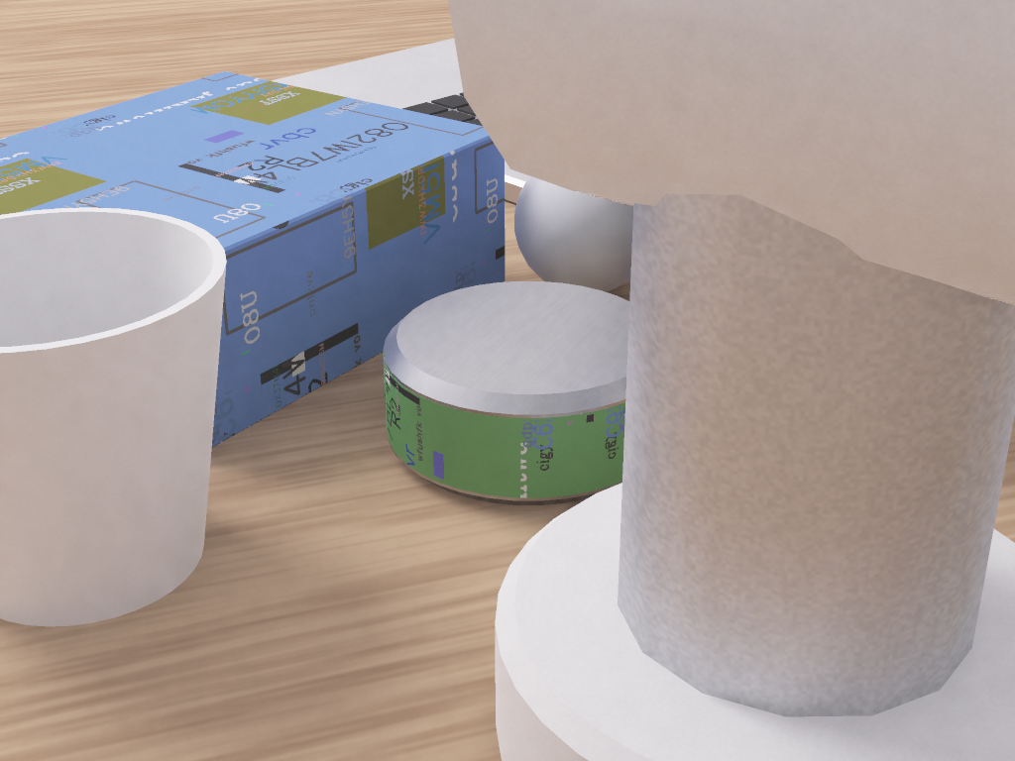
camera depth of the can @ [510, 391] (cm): 38.5
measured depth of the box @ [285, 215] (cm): 43.3
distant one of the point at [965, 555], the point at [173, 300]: point at [173, 300]
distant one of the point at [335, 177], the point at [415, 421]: point at [335, 177]
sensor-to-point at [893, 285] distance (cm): 22.8
